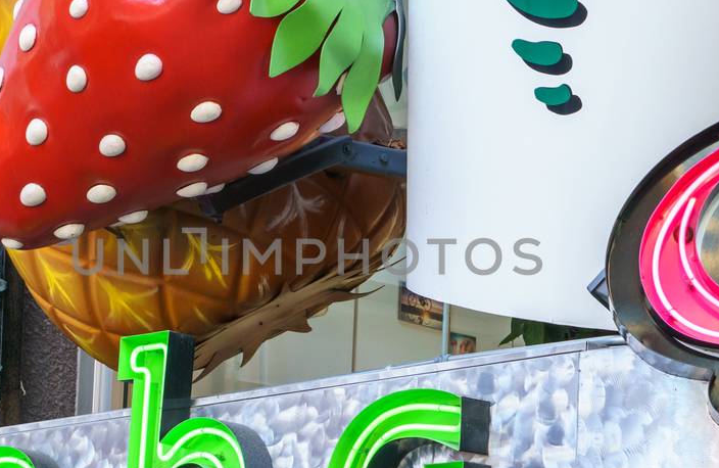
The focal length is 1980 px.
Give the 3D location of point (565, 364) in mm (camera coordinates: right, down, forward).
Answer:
(406, 257, 3925)

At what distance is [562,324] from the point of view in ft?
13.8

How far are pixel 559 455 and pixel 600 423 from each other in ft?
0.40

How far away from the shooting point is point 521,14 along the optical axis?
13.8 feet

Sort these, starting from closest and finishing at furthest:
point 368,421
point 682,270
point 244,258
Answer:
point 682,270 < point 368,421 < point 244,258

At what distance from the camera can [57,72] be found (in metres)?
4.42

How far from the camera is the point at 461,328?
19.1 ft

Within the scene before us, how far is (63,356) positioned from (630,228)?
160 inches

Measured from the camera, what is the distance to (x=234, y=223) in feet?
16.5

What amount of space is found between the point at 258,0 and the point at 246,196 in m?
0.75

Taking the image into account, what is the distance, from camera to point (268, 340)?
20.2ft

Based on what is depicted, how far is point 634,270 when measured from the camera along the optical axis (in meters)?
3.48

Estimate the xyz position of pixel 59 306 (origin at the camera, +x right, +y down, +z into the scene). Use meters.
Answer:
(-0.79, 0.19, 5.21)

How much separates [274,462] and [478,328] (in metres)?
1.46

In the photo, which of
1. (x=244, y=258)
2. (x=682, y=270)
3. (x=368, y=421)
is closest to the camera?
(x=682, y=270)

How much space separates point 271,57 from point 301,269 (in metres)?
0.97

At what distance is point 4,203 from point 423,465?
1.23m

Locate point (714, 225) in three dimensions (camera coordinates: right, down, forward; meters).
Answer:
(0.61, -0.01, 3.43)

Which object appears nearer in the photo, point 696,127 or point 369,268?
point 696,127

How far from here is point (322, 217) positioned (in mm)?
5125

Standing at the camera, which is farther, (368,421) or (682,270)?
(368,421)

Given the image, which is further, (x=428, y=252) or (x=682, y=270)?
(x=428, y=252)

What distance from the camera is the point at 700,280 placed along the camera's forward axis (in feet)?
11.2
